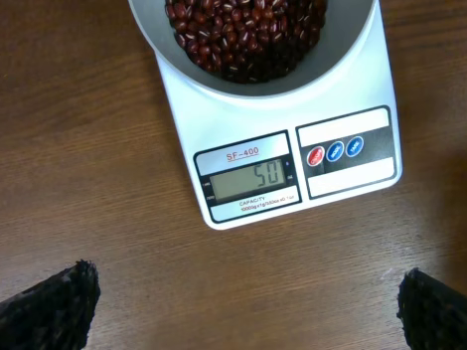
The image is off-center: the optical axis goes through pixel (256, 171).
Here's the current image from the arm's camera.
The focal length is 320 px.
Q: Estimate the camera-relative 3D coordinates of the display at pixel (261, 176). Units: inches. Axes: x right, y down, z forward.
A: (0.2, 0.1, 9.1)
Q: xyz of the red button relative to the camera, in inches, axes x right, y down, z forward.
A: (1.8, -0.5, 9.1)
